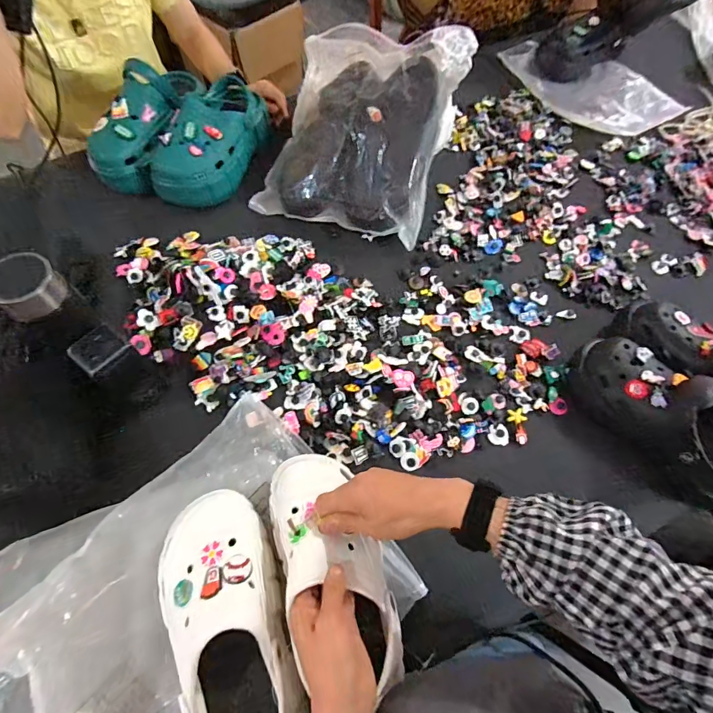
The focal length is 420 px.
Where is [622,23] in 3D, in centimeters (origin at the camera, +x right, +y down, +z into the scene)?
(58.4, -73.2, 91.6)

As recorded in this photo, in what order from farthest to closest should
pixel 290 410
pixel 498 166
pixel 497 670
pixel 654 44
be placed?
1. pixel 654 44
2. pixel 498 166
3. pixel 290 410
4. pixel 497 670

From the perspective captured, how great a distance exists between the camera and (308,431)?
55.8cm

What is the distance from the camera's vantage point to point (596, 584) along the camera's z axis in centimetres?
30.7

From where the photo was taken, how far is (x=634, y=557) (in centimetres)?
30.8

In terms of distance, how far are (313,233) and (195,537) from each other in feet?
1.610

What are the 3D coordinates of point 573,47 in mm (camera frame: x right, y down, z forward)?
(463, -659, 891)

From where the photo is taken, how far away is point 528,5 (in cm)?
85.2

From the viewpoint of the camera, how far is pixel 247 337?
0.601m

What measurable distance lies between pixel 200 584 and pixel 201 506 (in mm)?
81

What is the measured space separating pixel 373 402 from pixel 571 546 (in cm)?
30.5

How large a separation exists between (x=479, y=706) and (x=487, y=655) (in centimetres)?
7.5

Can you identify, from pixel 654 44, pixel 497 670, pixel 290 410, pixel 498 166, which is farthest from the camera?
pixel 654 44

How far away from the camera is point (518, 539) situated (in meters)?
0.340

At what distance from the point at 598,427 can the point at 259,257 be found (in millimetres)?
553

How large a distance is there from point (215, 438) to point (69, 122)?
751 mm

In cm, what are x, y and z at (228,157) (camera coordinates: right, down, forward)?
(-21.2, -33.0, 69.2)

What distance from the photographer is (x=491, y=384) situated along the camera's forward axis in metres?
0.600

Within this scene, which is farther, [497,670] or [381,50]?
[381,50]

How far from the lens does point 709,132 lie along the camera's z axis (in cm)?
85.7

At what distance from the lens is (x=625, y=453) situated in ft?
1.842

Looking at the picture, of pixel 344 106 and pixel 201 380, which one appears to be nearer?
pixel 201 380
